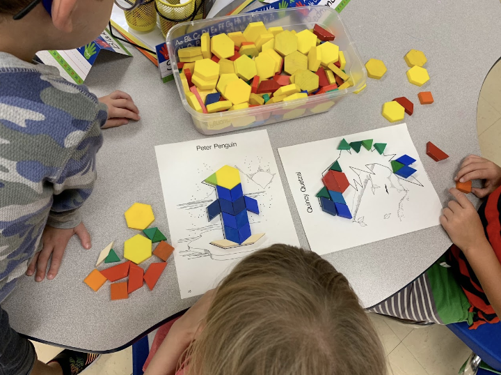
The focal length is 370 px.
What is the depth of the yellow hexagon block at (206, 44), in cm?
78.4
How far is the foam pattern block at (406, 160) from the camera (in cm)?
81.0
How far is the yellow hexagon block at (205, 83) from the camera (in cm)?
76.7
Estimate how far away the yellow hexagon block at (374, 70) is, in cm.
89.6
